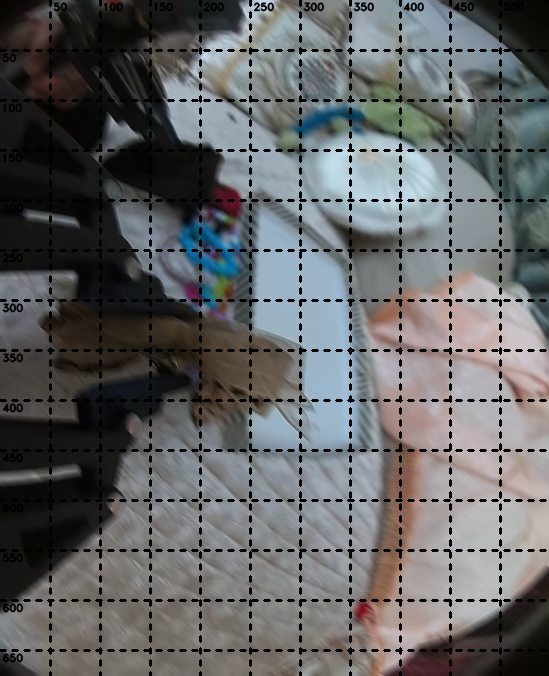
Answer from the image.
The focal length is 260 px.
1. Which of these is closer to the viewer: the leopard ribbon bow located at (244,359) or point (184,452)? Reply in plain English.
The closer one is the leopard ribbon bow located at (244,359).
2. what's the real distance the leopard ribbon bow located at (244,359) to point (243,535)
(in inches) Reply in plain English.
Somewhere around 7.7 in.
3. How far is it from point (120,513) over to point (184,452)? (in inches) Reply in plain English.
Close to 2.8 in.
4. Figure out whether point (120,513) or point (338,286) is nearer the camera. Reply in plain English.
Point (120,513), it seems.
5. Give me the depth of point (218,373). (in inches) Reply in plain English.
It's 4.1 in away.
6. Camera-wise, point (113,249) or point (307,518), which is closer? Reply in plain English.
I'd say point (113,249).
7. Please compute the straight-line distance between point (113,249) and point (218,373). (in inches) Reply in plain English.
Around 2.4 in, point to point.
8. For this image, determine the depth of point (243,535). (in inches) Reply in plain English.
7.7 in from the camera.
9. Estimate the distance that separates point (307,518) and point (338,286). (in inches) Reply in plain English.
Around 14.8 in, point to point.
